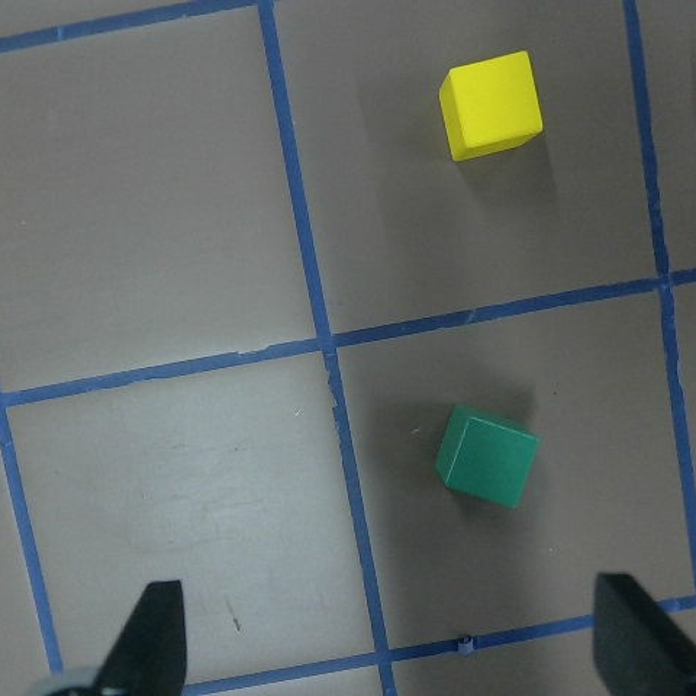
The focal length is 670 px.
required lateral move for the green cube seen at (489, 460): Right.
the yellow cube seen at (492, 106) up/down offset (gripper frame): 180 mm up.
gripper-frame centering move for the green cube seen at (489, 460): 89 mm right; 42 mm down.
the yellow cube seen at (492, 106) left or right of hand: Right.
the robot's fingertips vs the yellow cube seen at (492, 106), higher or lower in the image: Lower.
